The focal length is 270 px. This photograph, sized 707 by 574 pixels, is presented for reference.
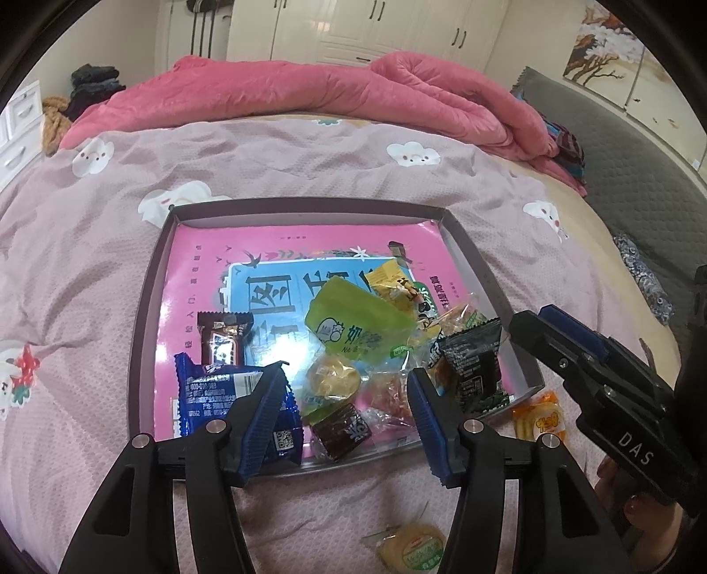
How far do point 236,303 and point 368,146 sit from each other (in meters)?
0.319

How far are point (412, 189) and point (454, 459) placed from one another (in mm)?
334

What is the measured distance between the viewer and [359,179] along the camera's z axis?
1.073ft

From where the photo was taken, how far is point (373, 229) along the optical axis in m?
0.282

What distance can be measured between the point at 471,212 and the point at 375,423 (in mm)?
301

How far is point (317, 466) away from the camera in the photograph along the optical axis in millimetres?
126

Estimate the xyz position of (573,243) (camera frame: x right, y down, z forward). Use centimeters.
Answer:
(46.6, -12.1, 41.1)

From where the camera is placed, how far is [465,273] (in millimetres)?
269

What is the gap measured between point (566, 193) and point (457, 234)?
1033mm

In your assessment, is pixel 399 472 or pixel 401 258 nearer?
pixel 399 472

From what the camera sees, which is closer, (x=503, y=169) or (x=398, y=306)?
(x=398, y=306)

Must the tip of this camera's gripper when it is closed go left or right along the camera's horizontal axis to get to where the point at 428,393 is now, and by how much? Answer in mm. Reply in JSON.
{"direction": "right", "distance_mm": 29}

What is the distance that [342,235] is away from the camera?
0.876 ft

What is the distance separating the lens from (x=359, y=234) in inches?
10.75

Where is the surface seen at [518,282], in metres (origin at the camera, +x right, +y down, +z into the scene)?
(0.204, -0.024, 0.281)

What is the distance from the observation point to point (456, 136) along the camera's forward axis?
61.6 cm

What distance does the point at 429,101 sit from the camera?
56.3cm

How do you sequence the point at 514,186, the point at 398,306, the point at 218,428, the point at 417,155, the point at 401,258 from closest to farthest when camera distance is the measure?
the point at 218,428, the point at 398,306, the point at 401,258, the point at 417,155, the point at 514,186

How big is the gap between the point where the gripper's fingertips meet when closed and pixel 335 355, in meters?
0.025

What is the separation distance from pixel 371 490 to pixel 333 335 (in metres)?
0.104

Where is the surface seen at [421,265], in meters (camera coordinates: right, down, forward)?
(0.074, -0.037, 0.266)

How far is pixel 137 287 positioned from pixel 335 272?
0.177 m

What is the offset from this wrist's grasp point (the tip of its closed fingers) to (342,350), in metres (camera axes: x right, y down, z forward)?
(-0.003, -0.007, 0.027)

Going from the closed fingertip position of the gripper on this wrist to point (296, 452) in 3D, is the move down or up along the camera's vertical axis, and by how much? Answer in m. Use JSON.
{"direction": "down", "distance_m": 0.046}

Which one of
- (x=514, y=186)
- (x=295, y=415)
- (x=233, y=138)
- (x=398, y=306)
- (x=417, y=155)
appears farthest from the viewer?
(x=514, y=186)

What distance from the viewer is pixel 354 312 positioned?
0.498 ft
